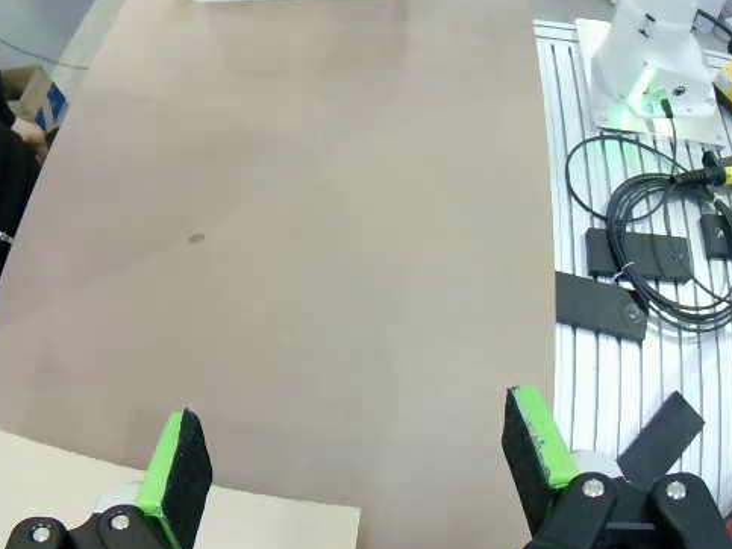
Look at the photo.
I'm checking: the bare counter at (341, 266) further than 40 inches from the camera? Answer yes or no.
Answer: No
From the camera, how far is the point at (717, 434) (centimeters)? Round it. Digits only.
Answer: 57
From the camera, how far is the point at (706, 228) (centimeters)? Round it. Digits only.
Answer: 66
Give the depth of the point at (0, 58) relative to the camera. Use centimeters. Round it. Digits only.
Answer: 172
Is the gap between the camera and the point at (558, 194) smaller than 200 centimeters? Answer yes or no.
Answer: Yes
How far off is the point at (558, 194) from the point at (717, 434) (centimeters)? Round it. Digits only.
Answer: 38
